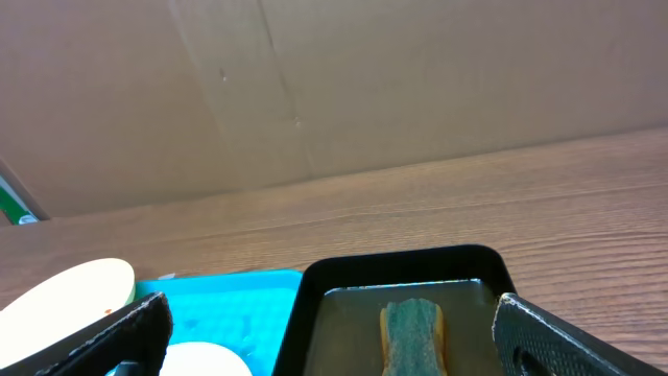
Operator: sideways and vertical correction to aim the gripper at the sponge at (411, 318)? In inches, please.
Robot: Move the gripper 2.6 in to the right and 5.7 in down.
